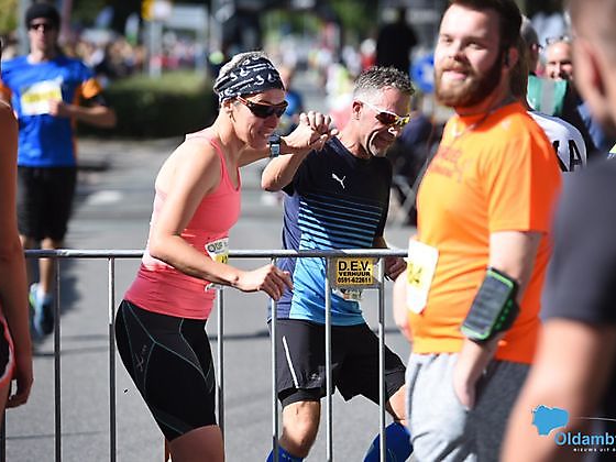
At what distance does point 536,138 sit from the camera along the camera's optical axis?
6.44 metres

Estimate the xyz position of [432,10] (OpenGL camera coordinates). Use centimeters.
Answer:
(258, 456, -5228)

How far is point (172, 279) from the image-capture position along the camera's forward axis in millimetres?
8484

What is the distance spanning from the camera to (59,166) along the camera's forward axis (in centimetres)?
1776

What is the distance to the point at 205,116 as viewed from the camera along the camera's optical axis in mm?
61882

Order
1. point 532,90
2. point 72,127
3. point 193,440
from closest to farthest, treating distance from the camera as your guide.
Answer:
point 193,440
point 532,90
point 72,127

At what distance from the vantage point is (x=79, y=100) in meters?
18.5

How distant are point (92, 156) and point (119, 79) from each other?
19.5 meters

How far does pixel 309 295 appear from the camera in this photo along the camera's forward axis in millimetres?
9491

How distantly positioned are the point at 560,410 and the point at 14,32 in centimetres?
3519

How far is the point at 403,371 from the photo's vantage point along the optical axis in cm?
977

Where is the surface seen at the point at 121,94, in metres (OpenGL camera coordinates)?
(-4.25, 3.12, -57.73)

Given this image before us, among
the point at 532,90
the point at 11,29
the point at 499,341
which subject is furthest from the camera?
the point at 11,29

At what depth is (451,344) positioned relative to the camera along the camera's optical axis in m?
6.45

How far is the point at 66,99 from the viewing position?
17.9m

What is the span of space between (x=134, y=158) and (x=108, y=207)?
54.7 feet

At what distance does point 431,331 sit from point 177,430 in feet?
6.40

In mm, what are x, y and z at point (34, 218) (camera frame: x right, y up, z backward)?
(-1891, 88, -17511)

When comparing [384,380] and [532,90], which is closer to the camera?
[384,380]

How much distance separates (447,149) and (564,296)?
221 centimetres

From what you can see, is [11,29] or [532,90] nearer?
[532,90]

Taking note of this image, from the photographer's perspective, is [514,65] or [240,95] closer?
[514,65]

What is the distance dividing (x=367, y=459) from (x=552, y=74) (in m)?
4.71
